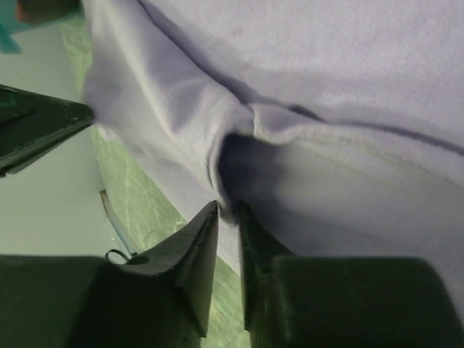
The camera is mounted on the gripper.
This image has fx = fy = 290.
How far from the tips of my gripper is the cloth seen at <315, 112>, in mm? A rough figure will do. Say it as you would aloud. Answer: seventy-one millimetres
